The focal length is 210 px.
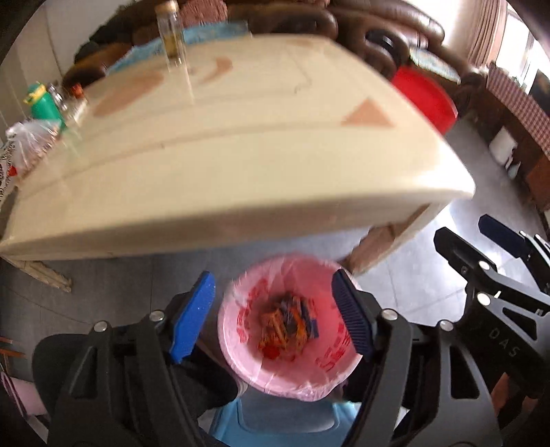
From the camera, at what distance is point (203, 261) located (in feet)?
2.124

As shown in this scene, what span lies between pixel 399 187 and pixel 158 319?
248mm

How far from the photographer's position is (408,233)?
365mm

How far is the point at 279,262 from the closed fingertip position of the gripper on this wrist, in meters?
0.242

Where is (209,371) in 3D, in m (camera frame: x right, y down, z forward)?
(-0.129, 0.295, 0.324)

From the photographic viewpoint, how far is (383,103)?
12.15 inches

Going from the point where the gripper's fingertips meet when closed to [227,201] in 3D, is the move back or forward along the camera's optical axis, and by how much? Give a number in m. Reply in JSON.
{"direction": "forward", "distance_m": 0.065}

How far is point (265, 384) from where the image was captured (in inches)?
10.64

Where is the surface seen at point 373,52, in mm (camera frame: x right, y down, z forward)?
(613, -1055, 894)

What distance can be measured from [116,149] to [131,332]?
0.302 m

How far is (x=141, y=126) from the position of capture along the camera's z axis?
10.56 inches

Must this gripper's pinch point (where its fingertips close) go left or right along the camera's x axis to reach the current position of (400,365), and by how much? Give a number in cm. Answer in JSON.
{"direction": "right", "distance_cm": 3.9}

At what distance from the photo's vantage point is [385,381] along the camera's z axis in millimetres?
41

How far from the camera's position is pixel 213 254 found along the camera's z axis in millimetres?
659

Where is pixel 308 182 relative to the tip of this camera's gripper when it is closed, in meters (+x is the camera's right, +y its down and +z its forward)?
(0.034, -0.073, 0.077)

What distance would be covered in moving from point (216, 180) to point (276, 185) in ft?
0.203

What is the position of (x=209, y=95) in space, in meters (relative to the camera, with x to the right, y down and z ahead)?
(-0.111, -0.215, 0.303)

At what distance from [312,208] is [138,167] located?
0.715 feet

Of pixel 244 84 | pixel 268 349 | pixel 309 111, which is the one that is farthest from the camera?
pixel 268 349

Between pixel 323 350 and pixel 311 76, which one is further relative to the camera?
pixel 323 350

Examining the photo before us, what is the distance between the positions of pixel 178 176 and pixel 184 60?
1.603 feet

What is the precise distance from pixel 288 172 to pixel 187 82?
0.335 metres

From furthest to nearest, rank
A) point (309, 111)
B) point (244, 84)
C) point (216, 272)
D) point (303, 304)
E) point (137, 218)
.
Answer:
point (216, 272) → point (303, 304) → point (244, 84) → point (309, 111) → point (137, 218)

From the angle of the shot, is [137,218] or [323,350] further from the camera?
[323,350]

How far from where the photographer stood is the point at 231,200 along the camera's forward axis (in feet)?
0.644

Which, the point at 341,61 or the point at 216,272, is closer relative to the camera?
the point at 341,61

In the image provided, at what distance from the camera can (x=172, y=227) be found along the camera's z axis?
0.641 ft
